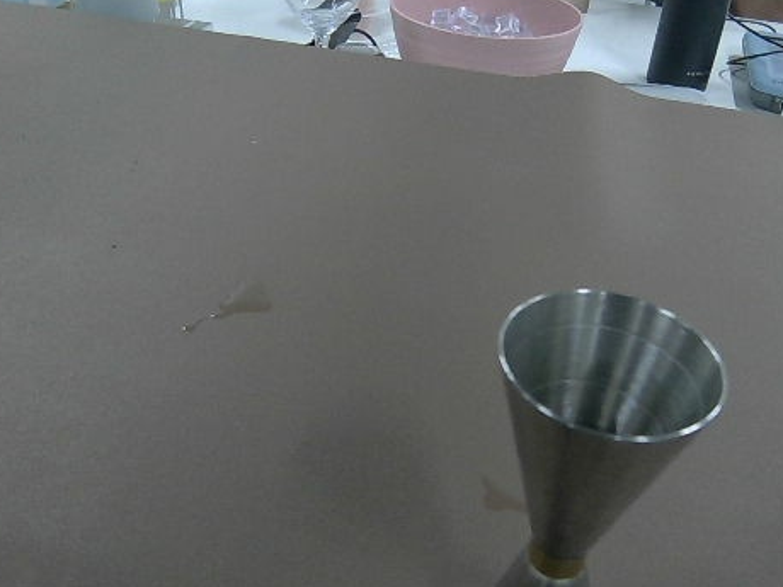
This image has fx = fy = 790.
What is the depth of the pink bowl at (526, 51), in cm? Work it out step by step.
Real size ≈ 17.7 cm
Edges: (392, 15), (576, 38)
Size in pixels = √((576 − 392)² + (38 − 15)²) = 185 px
Depth = focal length × real size / size in pixels = 790 × 17.7 / 185 = 75.6 cm
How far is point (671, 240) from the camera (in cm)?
43.5
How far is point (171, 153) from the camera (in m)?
0.474
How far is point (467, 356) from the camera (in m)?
0.341
